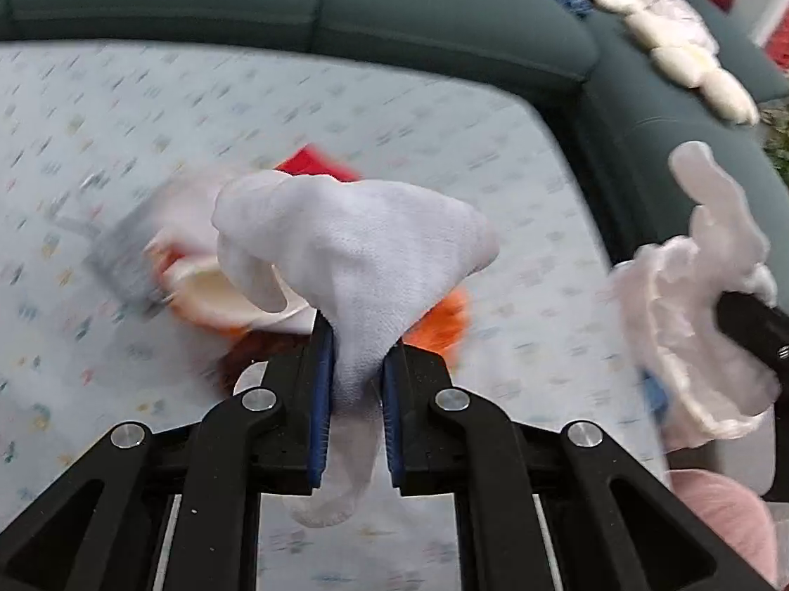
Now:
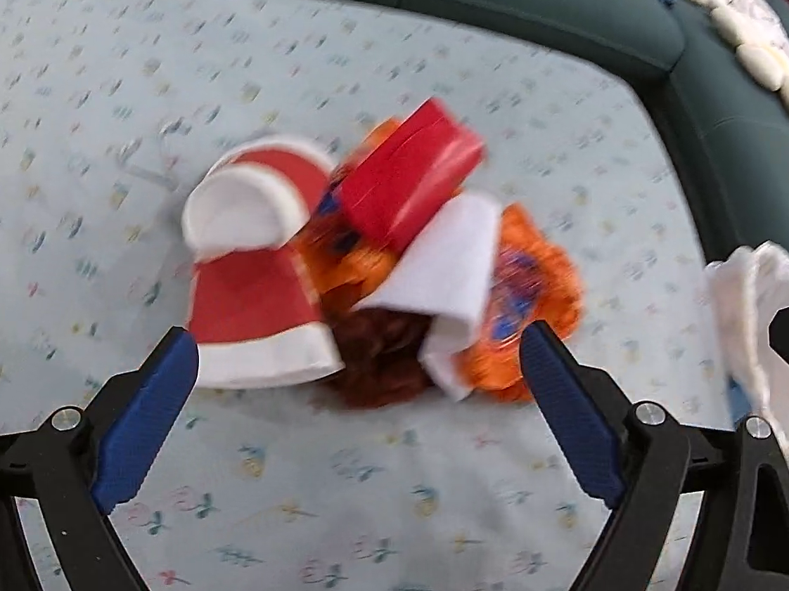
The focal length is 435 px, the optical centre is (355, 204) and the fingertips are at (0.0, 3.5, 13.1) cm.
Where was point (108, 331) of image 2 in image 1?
[49, 363]
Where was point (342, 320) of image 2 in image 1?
[241, 342]
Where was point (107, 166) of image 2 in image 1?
[40, 219]
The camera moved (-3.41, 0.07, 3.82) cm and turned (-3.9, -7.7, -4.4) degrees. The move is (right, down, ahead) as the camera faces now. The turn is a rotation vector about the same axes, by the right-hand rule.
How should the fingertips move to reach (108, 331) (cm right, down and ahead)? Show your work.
In image 1: (49, 363)
Lens distortion: too large to triangulate
Estimated depth: about 21.8 cm
Right of the camera: about -14.5 cm
Down from the camera: about 7.4 cm
Offset = (right, down, depth) - fingertips = (-14.5, 7.4, 21.8) - (0.0, 3.5, 13.1) = (-14.5, 3.9, 8.7) cm
Between the fingers? no
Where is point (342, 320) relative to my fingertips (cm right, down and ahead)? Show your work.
In image 1: (241, 342)
Lens distortion: too large to triangulate
Estimated depth: about 21.4 cm
Right of the camera: about -0.7 cm
Down from the camera: about 5.9 cm
Offset = (right, down, depth) - fingertips = (-0.7, 5.9, 21.4) - (0.0, 3.5, 13.1) = (-0.7, 2.4, 8.3) cm
Between the fingers? no
